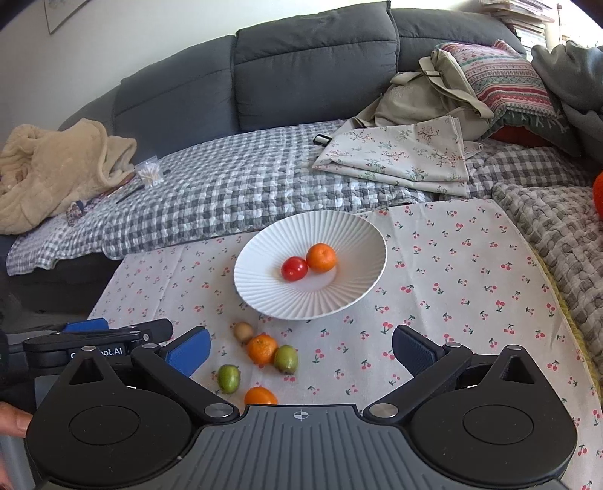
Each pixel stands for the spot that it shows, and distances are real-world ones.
distance between point (x=366, y=307) and point (x=210, y=83): 0.975m
camera depth of point (x=279, y=248): 0.448m
distance from camera to point (x=366, y=307): 0.356m
range point (x=452, y=135) to point (x=170, y=368): 0.630m
depth to point (x=303, y=463): 0.042m
